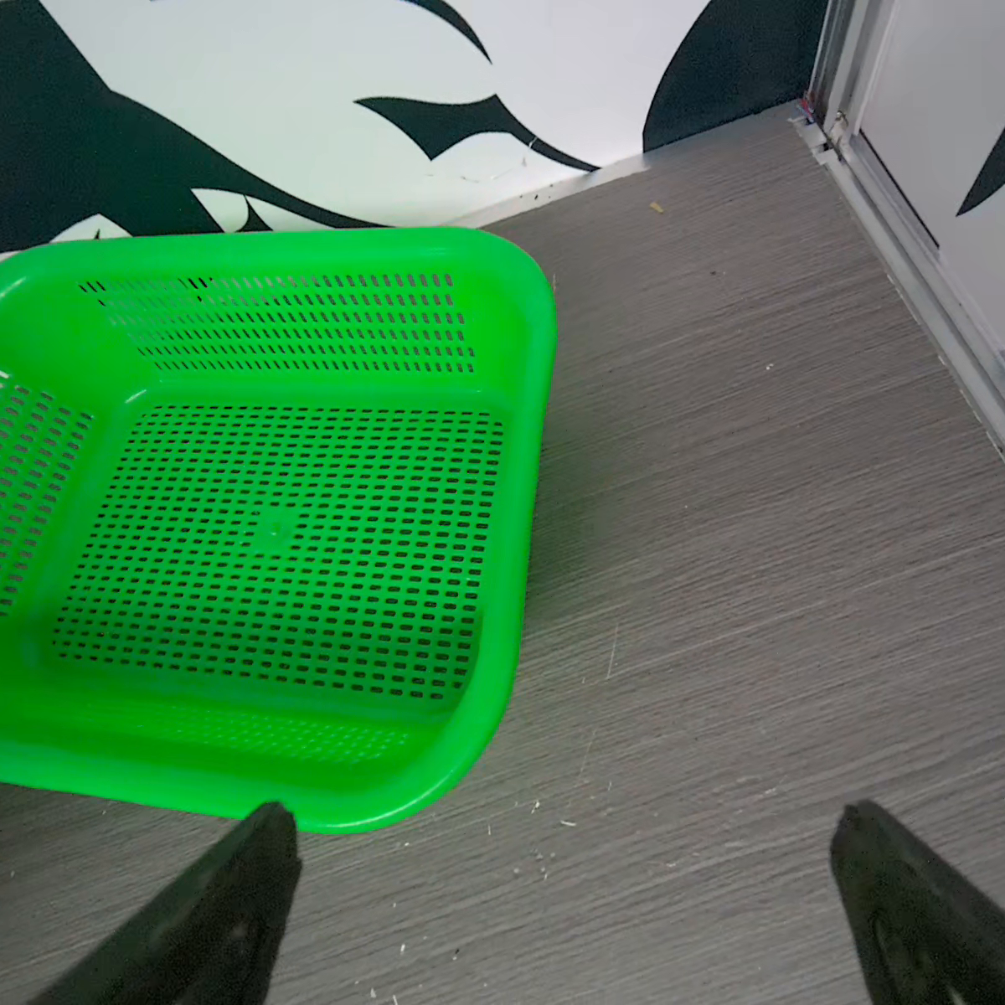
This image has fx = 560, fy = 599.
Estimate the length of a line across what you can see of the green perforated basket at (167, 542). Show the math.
Physical span ≈ 28.6 cm
Edges: (135, 800), (203, 237)
Apparent span = √((203 − 135)² + (800 − 237)²) = 567 px
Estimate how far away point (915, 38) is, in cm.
38.2
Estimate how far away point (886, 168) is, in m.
0.44
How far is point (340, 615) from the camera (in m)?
0.34
